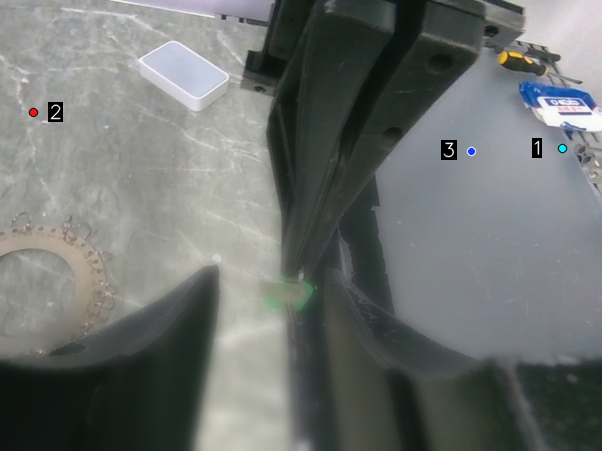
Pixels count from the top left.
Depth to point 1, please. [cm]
69.0 cm.
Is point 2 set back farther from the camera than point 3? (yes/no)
No.
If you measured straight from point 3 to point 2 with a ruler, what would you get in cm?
59.9 cm.
